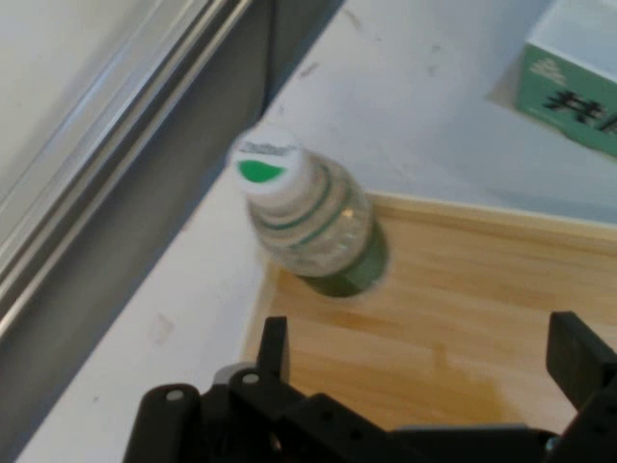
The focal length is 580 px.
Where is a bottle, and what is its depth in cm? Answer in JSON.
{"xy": [311, 214], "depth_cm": 26.0}
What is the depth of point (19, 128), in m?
0.550
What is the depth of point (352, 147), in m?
0.447
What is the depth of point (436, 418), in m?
0.375
